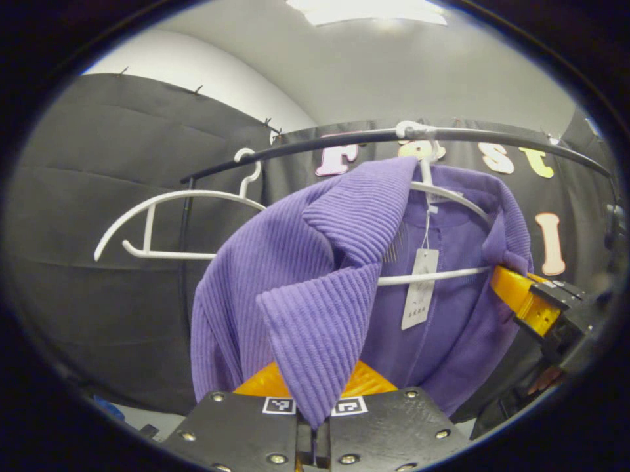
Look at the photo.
closest to cam between the spot at pixel (401, 252) and the spot at pixel (287, 92)? spot at pixel (401, 252)
Depth of the spot at pixel (332, 84) from the viewer, in m? Number only. 1.88
How much more distant than the spot at pixel (462, 260) is the spot at pixel (317, 94), in m? Number only. 1.89
How much extra depth does the spot at pixel (261, 134) have over the spot at pixel (222, 200), in m? Number only. 0.24
Straight-line distance, the spot at pixel (222, 200) to the spot at pixel (462, 260), in m? Number only. 1.07
